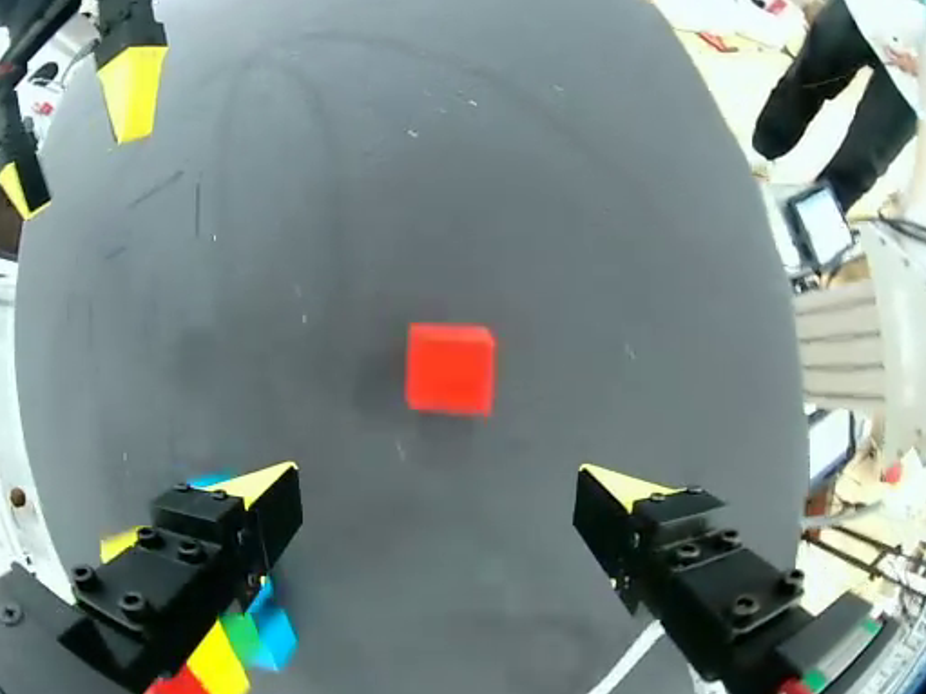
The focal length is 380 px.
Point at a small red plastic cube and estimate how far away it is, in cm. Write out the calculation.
Position in the image: (448, 357)
Edge pixels: (406, 367), (493, 371)
Apparent span = sqrt((493 - 406)^2 + (371 - 367)^2) = 87 px
True span: about 3.3 cm
Distance = focal length * true span / apparent span = 380 * 3.3 / 87 = 14.4 cm
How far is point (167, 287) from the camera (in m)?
0.196
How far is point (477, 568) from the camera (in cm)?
16.5
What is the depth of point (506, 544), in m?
0.165
